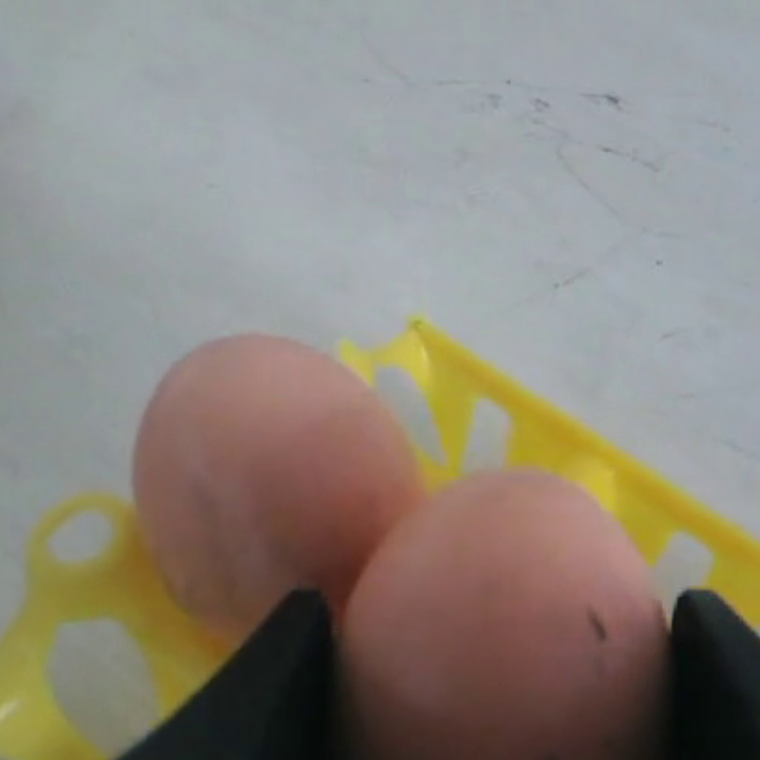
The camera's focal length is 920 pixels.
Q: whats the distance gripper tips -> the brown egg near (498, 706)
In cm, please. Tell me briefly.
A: The separation between the fingertips and the brown egg near (498, 706) measures 2.7 cm.
